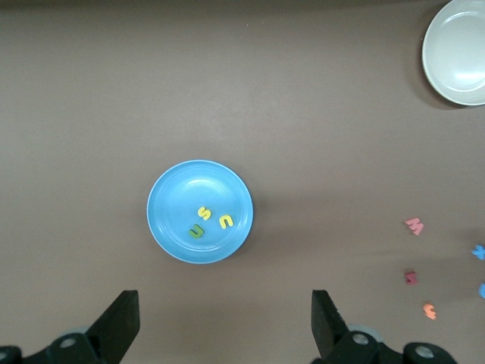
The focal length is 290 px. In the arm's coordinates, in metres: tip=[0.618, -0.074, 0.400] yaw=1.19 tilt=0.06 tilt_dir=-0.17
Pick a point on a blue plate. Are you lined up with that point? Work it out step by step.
Blue plate: pixel (194, 236)
Going straight down, the gripper lands at: (236, 187)
Gap right in the picture ≈ -0.085 m
Gap up in the picture ≈ -0.094 m
Picture right, in the arm's axes = (cos(yaw), sin(yaw)) = (cos(1.19), sin(1.19)) = (0.372, 0.928)
Picture up, in the arm's axes = (-sin(yaw), cos(yaw)) = (-0.928, 0.372)
Move = gap right · picture right + gap up · picture up = -0.085 · (0.372, 0.928) + (-0.094) · (-0.928, 0.372) = (0.056, -0.114) m
Goal = tip + move = (0.618, -0.074) + (0.056, -0.114) = (0.674, -0.188) m
Length of the move = √(0.056² + (-0.114)²) = 0.127 m
Lined up (within 0.02 m)? 0.127 ≥ 0.02, so no
